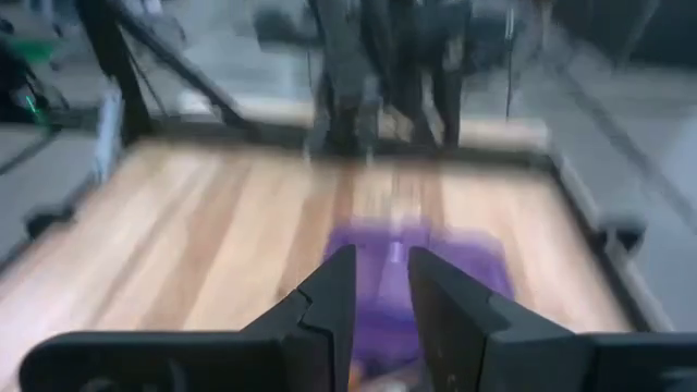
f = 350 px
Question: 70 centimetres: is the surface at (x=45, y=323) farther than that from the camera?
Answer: no

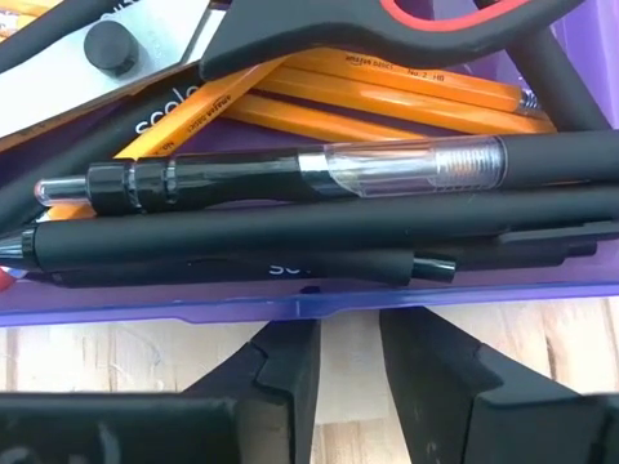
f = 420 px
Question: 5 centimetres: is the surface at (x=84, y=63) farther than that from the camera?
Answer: yes

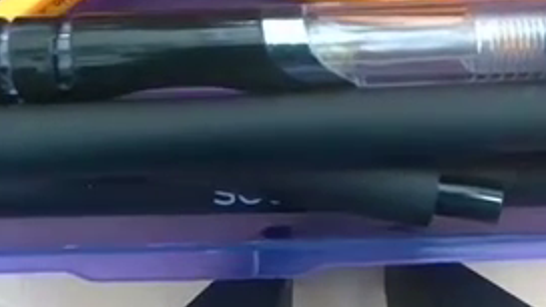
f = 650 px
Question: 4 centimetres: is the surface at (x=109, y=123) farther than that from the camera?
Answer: yes

